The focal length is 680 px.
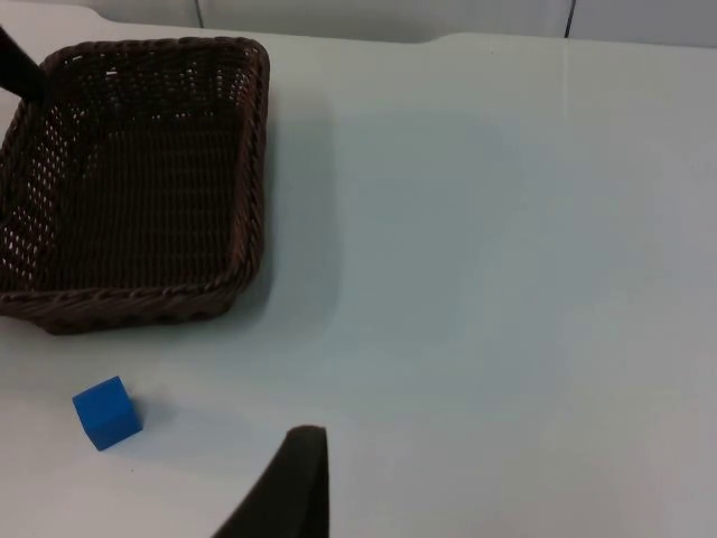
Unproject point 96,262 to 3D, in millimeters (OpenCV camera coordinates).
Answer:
(-196, -19, 516)

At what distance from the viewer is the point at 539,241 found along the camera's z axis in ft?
1.739

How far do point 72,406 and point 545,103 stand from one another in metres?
0.482

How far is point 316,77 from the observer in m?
0.682

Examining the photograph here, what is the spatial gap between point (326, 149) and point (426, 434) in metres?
0.291

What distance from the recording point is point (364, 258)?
52.2cm

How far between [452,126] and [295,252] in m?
0.206

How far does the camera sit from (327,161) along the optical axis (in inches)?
23.51

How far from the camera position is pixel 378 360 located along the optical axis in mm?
461

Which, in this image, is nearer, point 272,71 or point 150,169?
point 150,169

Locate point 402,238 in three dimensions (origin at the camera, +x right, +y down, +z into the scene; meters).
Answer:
(0.036, -0.040, 0.535)

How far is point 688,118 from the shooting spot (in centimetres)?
62.7

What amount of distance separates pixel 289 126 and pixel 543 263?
0.268 meters

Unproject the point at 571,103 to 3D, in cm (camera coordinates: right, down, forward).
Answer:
(20.1, -17.3, 64.4)

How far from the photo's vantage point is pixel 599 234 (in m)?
0.533

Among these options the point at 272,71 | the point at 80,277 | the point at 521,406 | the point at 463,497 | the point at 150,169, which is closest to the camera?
the point at 463,497

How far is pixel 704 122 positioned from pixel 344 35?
0.378 metres

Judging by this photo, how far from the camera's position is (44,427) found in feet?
1.425

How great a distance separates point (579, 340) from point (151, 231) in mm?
330

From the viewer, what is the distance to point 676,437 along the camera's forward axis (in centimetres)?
42.0

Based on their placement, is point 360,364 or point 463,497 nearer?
point 463,497

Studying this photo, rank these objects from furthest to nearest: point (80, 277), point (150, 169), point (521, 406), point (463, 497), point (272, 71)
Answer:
point (272, 71), point (150, 169), point (80, 277), point (521, 406), point (463, 497)

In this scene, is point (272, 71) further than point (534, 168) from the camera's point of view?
Yes
